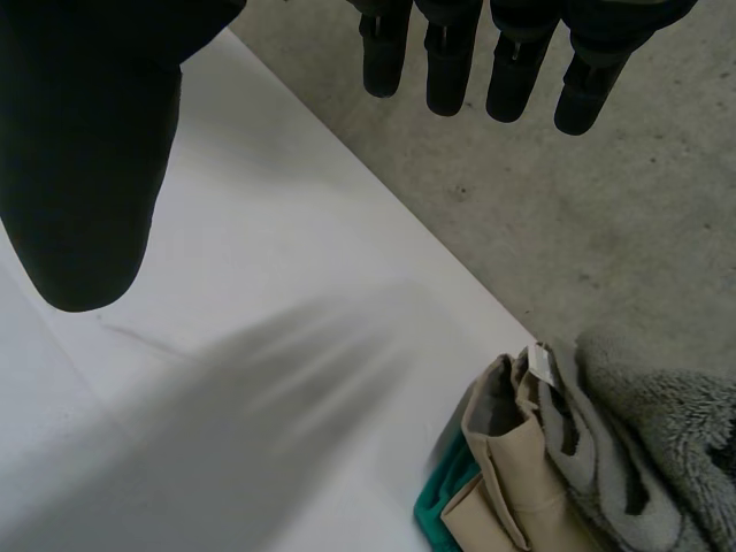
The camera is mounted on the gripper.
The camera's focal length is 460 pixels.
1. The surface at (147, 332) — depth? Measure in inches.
9.2 inches
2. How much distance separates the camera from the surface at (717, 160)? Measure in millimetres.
518 millimetres
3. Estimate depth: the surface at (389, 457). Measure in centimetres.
28.1 centimetres
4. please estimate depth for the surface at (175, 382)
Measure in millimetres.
223 millimetres
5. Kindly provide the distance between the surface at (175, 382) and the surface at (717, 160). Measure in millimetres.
609 millimetres
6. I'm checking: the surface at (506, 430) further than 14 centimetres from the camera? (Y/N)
Y
